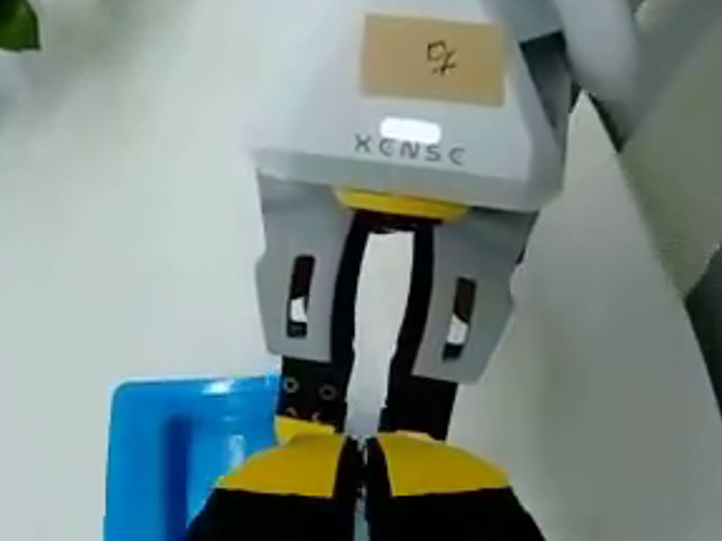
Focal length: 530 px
> What's your best estimate of how long the tan label at (416, 56) is?
1: 25 millimetres
2: 12 millimetres
1
> the blue container at (182, 431) or the tan label at (416, 56) nearer to camera
1: the blue container
2: the tan label
2
